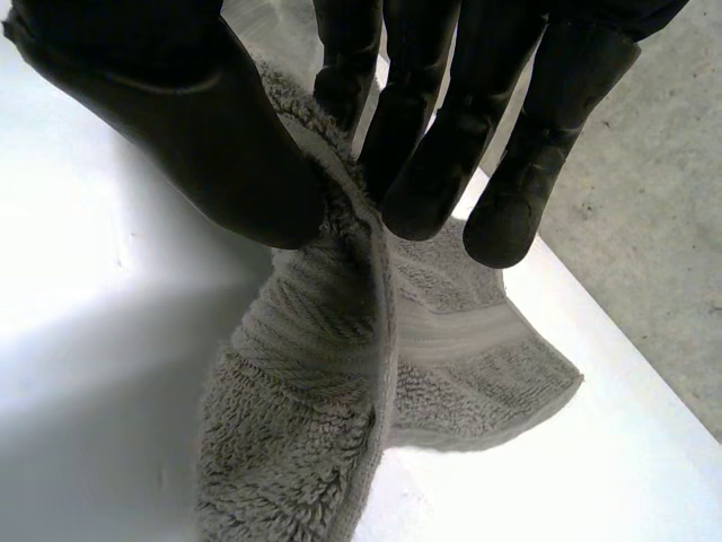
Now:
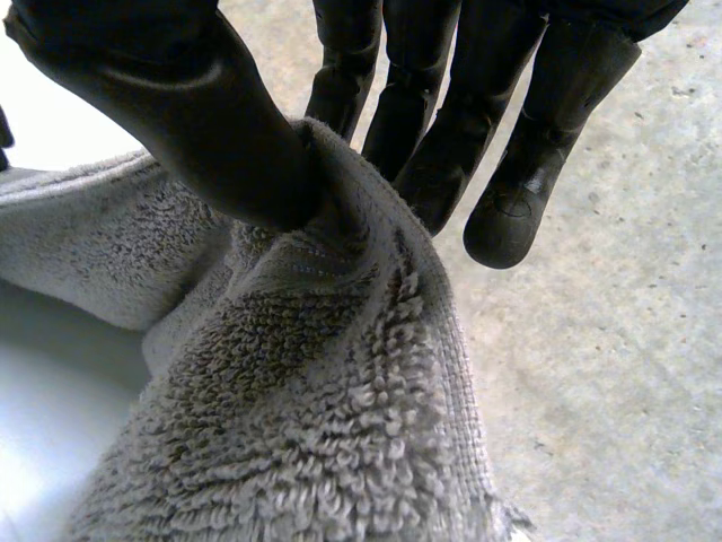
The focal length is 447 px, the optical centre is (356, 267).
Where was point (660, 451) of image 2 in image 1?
out of view
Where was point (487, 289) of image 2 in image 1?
[668, 132]
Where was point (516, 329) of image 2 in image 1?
[701, 177]
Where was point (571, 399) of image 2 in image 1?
out of view
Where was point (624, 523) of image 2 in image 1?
out of view
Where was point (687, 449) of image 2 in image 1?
out of view
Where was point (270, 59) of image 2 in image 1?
out of view
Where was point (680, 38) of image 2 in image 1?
out of view
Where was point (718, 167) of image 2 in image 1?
out of view
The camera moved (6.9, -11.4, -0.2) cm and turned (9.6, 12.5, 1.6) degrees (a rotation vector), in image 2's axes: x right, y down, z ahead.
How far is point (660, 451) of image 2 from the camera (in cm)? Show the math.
Same point in image 1: out of view, so can't triangulate
Depth by eye ≈ 58.8 cm
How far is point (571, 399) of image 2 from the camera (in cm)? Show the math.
Same point in image 1: out of view, so can't triangulate
Depth by eye ≈ 62.9 cm
